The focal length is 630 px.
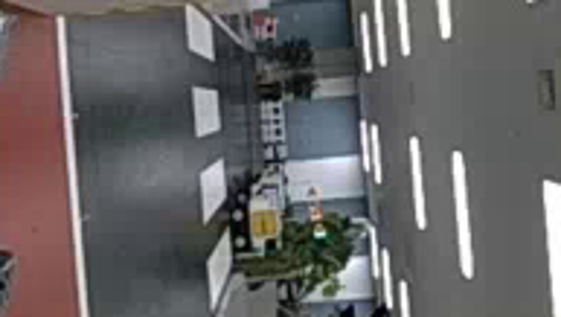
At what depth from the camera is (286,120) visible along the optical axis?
32.622ft

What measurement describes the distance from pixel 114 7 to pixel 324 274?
6599 millimetres

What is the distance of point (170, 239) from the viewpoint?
516.6 cm

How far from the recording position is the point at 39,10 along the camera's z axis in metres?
2.631

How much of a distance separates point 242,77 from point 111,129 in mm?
6699

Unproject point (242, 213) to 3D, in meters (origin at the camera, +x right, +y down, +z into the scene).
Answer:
(-0.551, 0.771, 9.181)

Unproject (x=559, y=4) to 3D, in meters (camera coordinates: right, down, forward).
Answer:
(1.633, -0.906, 3.642)

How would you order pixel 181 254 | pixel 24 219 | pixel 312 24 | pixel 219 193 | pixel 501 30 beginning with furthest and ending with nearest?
pixel 312 24
pixel 219 193
pixel 181 254
pixel 501 30
pixel 24 219

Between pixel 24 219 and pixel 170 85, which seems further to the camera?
pixel 170 85

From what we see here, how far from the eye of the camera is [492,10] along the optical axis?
4.820 meters

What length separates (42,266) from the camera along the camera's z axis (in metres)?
2.655

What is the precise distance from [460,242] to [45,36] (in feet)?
15.801

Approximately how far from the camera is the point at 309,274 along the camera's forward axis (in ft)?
28.828

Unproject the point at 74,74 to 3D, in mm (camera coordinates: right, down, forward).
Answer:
(-1048, -430, 3140)

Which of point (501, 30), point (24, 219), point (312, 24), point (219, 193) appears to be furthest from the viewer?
point (312, 24)

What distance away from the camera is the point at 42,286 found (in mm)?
2647

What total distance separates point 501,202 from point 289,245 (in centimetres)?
419.4

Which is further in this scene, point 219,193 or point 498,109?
point 219,193

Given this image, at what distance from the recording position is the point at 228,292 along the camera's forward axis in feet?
25.927

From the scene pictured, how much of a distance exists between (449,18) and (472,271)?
2.466 metres

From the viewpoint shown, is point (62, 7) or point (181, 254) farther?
point (181, 254)

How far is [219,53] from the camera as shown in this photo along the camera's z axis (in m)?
8.912

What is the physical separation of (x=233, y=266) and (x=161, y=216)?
391.1 cm
